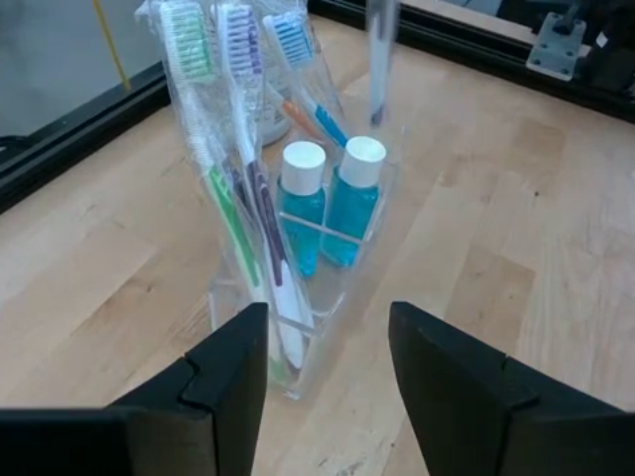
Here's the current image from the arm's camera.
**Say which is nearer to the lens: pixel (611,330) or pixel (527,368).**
pixel (527,368)

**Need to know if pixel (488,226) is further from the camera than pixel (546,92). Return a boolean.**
false

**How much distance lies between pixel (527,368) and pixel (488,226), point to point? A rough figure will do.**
30 cm

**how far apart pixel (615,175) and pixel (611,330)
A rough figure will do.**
19 cm

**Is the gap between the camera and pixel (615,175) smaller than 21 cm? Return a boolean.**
false

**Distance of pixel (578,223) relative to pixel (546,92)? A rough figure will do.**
21 cm

